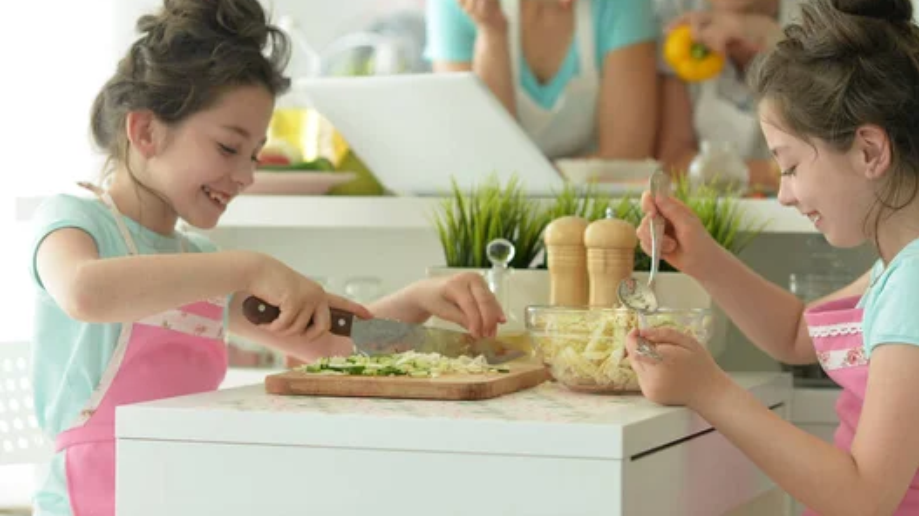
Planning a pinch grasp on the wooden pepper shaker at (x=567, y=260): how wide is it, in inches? 1.8 in.
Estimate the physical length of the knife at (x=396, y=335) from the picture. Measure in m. 0.310 m.
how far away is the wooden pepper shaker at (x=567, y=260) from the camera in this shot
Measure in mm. 2664 mm.
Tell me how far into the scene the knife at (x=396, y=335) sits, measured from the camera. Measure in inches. 100.2 in.
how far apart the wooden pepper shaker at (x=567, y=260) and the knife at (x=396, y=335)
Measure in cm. 23.8 cm.
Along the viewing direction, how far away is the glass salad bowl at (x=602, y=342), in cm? 238.5 cm.
